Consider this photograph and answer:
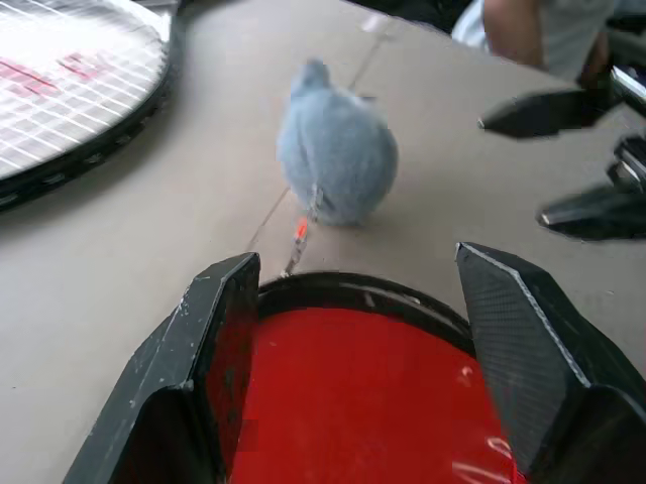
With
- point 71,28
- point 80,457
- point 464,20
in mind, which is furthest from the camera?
point 464,20

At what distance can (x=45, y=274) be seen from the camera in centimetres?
19.3

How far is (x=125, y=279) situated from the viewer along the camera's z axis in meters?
0.201

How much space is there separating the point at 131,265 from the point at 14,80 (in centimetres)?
18.2

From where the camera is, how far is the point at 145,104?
0.290 metres

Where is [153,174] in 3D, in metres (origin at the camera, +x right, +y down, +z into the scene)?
(-0.110, -0.045, 0.257)

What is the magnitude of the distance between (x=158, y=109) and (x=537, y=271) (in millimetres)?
307

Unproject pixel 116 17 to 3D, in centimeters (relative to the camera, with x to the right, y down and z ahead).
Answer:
(-19.0, -20.8, 36.1)

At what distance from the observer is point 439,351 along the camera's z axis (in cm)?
21.2

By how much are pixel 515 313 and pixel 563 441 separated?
0.021 meters

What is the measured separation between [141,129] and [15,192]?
0.096m

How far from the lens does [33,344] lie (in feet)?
0.558

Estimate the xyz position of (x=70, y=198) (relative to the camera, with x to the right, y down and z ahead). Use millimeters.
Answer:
(-149, -27, 231)

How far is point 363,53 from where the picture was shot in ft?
1.523

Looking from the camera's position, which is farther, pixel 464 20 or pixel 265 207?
pixel 464 20

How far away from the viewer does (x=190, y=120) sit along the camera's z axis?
0.999ft

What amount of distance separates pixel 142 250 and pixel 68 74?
178mm

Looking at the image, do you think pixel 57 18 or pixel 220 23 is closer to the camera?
pixel 57 18

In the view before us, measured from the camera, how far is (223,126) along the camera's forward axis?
12.09 inches

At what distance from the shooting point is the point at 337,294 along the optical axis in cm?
21.8

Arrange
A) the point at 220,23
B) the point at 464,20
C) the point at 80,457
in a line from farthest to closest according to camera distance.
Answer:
the point at 464,20, the point at 220,23, the point at 80,457

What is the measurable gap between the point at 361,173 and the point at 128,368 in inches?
7.59

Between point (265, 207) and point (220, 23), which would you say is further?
point (220, 23)
